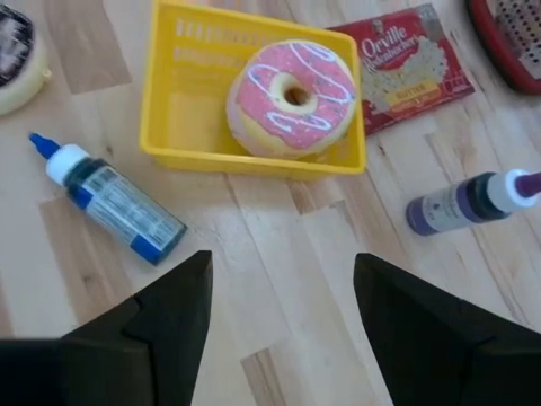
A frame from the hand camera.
Input: How far away does the yellow basket sit from the point where this was shot (centimeters)? Just the number.
Output: 27.2
Input: How long would a straight line from the yellow basket at pixel (206,38) to the pink-iced donut at pixel (291,100) be (centimeters)? Just the number.
Output: 7.9
Input: How wide is the pink-iced donut at pixel (291,100), for grasping purposes (centimeters)? Just the number.
Output: 8.7
Input: Which is at a greater distance from the camera, the pink-iced donut at pixel (291,100) or the blue bottle at pixel (104,193)?
Output: pink-iced donut
Input: Estimate the blue bottle at pixel (104,193)'s real width, not how big it looks in the image. Use centimeters. Just the number.
Output: 3.2
Input: How long would the blue bottle at pixel (104,193) be if I held it up to a ruler (centimeters)? Just the number.
Output: 12.2
